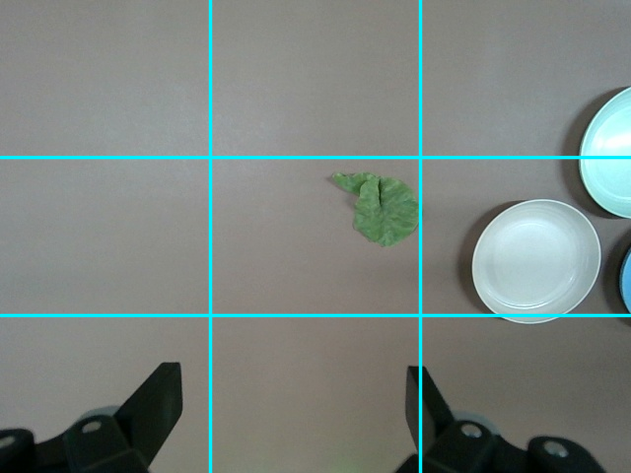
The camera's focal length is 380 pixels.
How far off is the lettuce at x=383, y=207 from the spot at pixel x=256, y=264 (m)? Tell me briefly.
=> Looks like 0.222 metres.
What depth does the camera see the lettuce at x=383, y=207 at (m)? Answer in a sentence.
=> It's roughly 0.596 metres from the lens.
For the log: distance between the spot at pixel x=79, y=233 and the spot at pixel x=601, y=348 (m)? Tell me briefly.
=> Roughly 0.889 metres.
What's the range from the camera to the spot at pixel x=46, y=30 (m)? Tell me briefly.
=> Around 0.562 metres.
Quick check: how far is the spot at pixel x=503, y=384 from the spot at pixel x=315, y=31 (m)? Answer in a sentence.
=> That's roughly 0.650 metres.
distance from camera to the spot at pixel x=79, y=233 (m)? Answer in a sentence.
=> It's about 0.616 metres away.
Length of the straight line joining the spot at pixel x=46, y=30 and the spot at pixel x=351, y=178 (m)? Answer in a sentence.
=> I'd say 0.503 metres.
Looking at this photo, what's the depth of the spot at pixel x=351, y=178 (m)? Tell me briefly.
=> Roughly 0.587 metres from the viewpoint.
